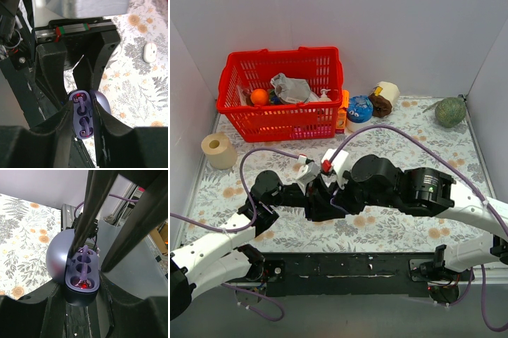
depth of the surface at <49, 216>	61 centimeters
the open charging case seen at <57, 261> ↔ the surface at <125, 295> distance	5 centimeters
the open charging case seen at <57, 261> distance from viewpoint	9 centimeters
more distant: the surface at <93, 294> or the surface at <51, 218>	the surface at <51, 218>
the surface at <103, 291> z-depth	8 centimeters
straight-line distance the surface at <87, 255> to the surface at <93, 317>	8 centimeters
front-most of the surface at <87, 255>, the surface at <93, 317>	the surface at <93, 317>
